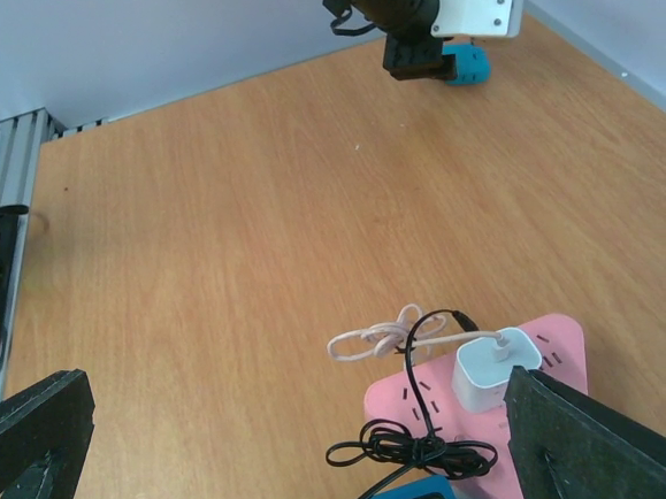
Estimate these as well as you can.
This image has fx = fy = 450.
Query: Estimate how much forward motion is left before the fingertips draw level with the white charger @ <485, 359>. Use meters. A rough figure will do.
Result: In the pointing direction, the distance still to close between the jaws and the white charger @ <485, 359> is 0.12 meters.
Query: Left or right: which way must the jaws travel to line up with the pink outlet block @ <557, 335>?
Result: The pink outlet block @ <557, 335> is positioned to the gripper's right.
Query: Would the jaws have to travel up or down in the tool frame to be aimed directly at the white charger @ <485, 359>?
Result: In the gripper's frame, pointing straight at the white charger @ <485, 359> requires the gripper to move down.
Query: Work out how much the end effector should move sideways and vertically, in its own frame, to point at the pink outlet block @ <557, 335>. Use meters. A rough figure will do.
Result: To line the gripper up with the pink outlet block @ <557, 335> in its own frame, it should move 0.17 meters to the right and 0.11 meters down.
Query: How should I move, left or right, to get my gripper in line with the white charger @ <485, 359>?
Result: To bring the tool in line with the white charger @ <485, 359>, nudge it right.
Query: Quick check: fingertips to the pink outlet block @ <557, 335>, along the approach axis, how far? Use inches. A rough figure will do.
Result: The axial distance from the jaws to the pink outlet block @ <557, 335> is 6 inches.
